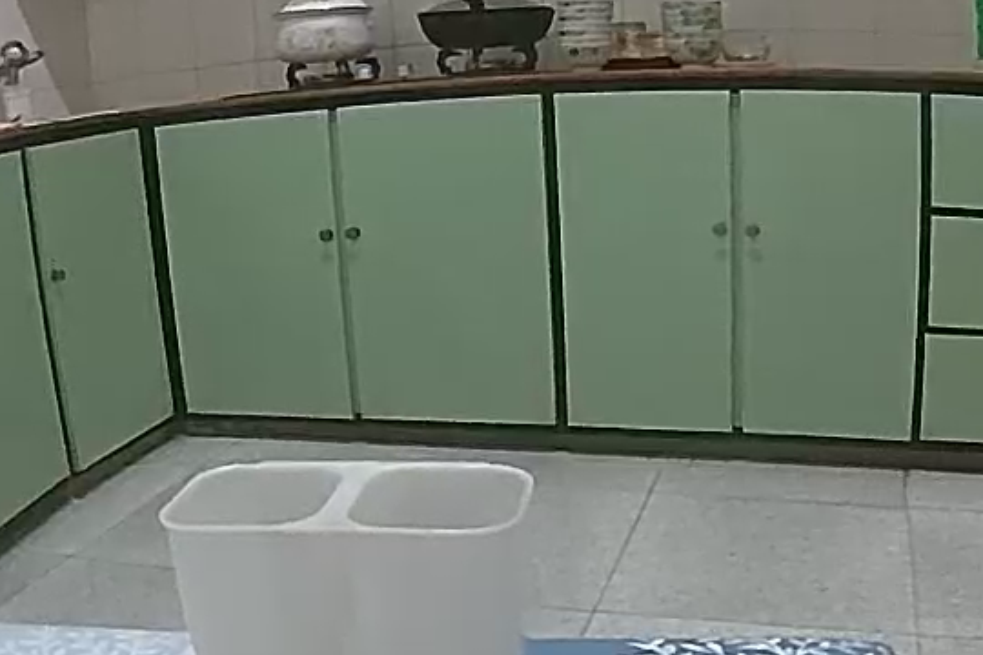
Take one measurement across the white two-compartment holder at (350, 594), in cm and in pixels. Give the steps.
Actual size ≈ 14.3 cm
Edges: (184, 609), (523, 622)
Size in pixels = √((523 - 184)² + (622 - 609)²) = 339 px
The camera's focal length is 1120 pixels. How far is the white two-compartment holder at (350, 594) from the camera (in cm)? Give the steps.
Distance from the camera = focal length × actual size / size in pixels = 1120 × 14.3 / 339 = 47.2 cm
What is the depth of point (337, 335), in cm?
244.1
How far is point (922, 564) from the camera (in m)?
1.751
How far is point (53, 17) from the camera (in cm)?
278.1
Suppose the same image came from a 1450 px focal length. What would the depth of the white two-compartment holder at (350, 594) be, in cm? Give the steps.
Distance from the camera = focal length × actual size / size in pixels = 1450 × 14.3 / 339 = 61.2 cm
